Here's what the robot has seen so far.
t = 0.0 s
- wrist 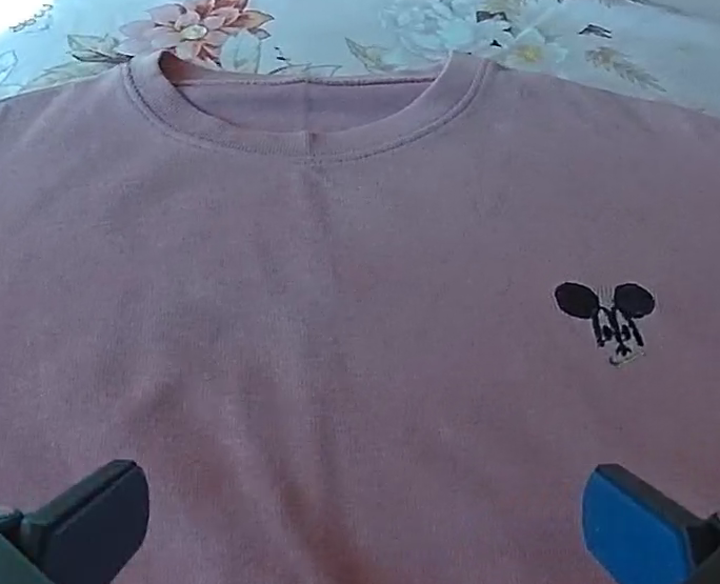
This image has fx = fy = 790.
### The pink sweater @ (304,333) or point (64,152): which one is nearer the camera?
the pink sweater @ (304,333)

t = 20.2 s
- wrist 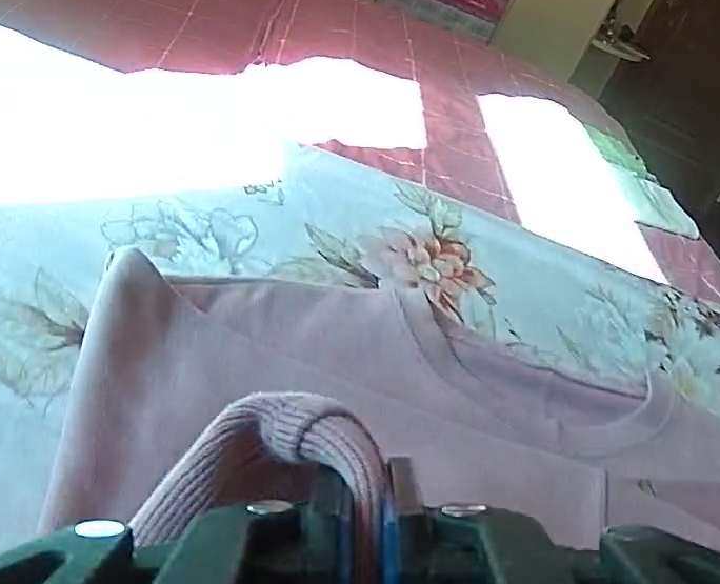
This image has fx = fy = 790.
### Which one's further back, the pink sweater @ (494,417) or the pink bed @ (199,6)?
the pink bed

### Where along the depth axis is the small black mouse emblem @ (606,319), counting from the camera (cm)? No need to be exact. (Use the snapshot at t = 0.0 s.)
33cm

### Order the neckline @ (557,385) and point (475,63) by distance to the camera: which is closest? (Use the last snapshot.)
the neckline @ (557,385)

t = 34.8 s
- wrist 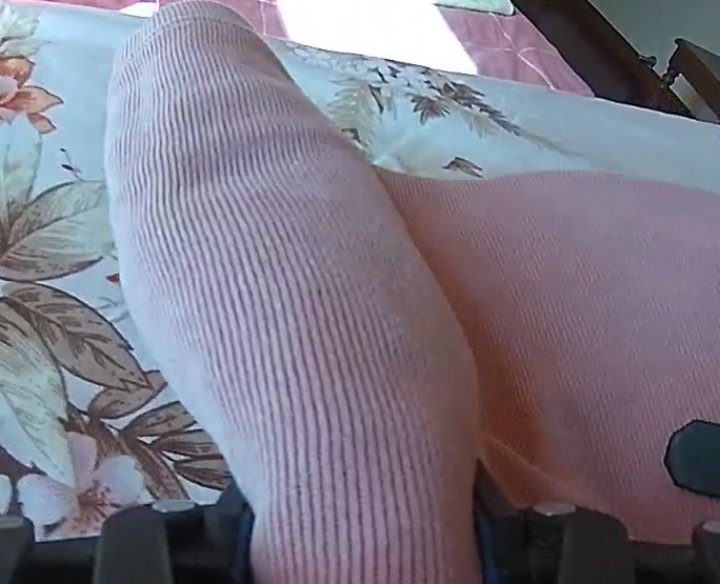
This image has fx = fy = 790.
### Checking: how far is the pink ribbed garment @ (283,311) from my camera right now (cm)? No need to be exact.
14cm

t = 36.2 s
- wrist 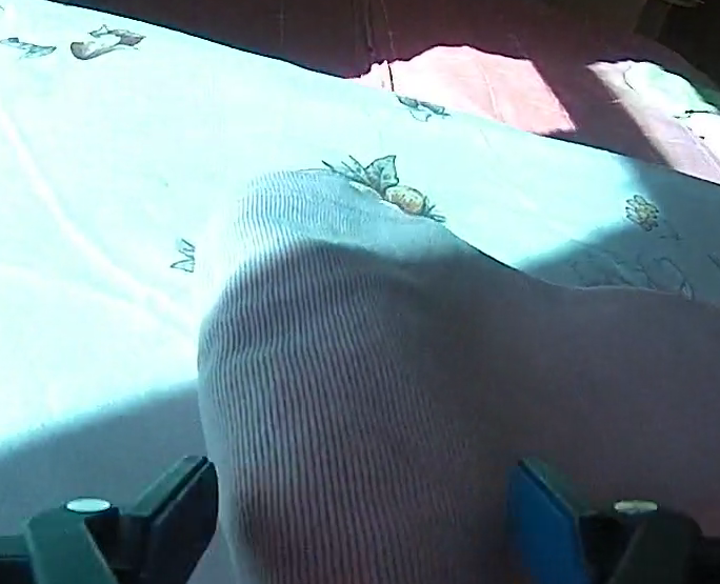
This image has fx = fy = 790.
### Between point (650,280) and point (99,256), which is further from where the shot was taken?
point (650,280)

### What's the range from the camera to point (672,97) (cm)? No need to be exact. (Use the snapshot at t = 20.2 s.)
324cm

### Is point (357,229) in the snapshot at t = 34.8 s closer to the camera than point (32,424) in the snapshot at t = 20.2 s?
yes

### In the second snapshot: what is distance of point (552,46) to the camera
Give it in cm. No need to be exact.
266cm

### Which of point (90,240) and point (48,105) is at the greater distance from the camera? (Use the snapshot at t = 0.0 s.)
point (48,105)

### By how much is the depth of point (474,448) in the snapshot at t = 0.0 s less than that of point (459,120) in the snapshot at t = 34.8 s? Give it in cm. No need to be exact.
17cm

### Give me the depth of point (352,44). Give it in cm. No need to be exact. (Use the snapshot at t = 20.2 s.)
164cm

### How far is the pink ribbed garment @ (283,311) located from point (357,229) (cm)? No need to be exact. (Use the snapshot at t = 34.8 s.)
3cm

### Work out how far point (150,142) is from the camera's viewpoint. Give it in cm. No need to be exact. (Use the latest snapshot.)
37cm

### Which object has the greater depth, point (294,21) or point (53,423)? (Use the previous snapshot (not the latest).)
point (294,21)

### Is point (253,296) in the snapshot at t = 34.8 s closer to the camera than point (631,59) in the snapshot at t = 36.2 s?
yes

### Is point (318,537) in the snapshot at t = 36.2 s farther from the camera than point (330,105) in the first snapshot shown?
no

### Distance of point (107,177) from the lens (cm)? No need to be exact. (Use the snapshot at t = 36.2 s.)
34cm

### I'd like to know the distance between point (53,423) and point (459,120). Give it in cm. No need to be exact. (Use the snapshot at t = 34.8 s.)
31cm

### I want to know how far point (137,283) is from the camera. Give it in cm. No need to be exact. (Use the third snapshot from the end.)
36cm

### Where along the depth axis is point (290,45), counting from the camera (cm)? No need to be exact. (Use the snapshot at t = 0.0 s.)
46cm

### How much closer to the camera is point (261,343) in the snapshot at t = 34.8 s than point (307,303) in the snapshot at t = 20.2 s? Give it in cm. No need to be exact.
29cm

